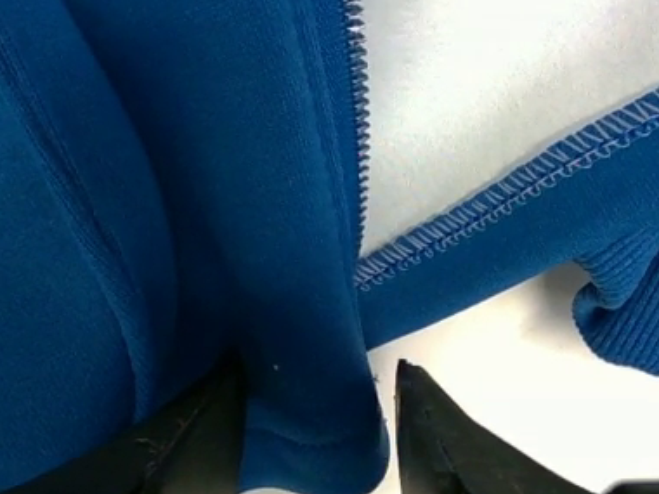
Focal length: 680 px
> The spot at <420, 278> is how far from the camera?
5.9 inches
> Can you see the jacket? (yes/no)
yes
